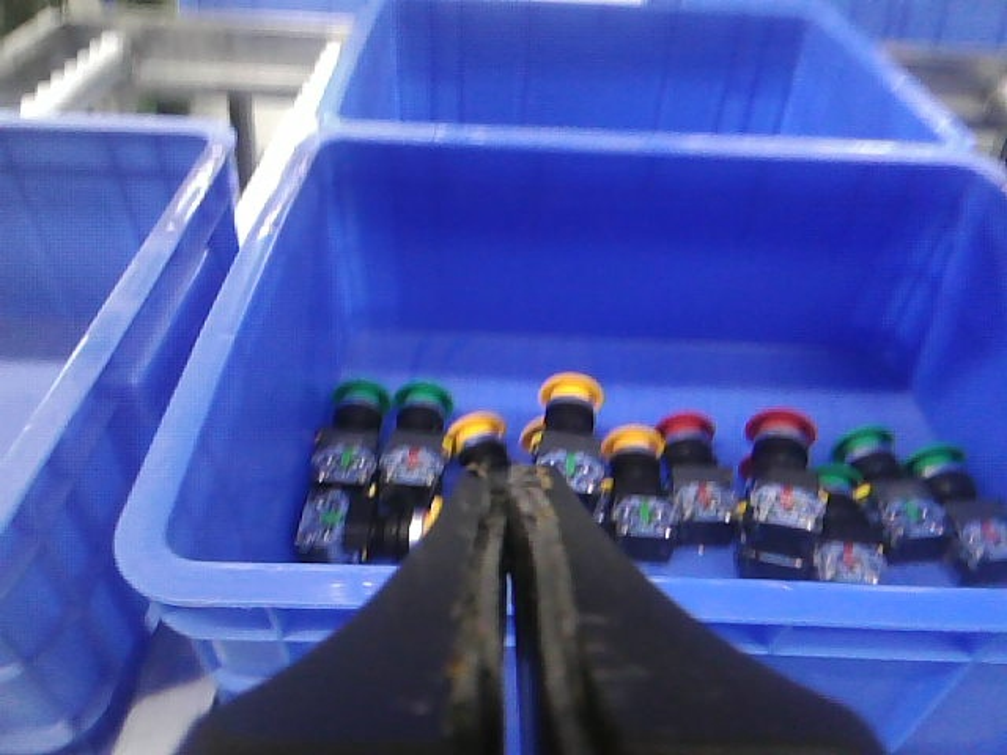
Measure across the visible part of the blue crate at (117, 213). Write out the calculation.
Physical size ≈ 33.0 cm
Edges: (118, 118), (118, 714)
Apparent size = 714 − 118 = 596 px
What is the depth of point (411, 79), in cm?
77.2
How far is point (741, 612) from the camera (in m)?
0.24
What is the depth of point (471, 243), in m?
0.52
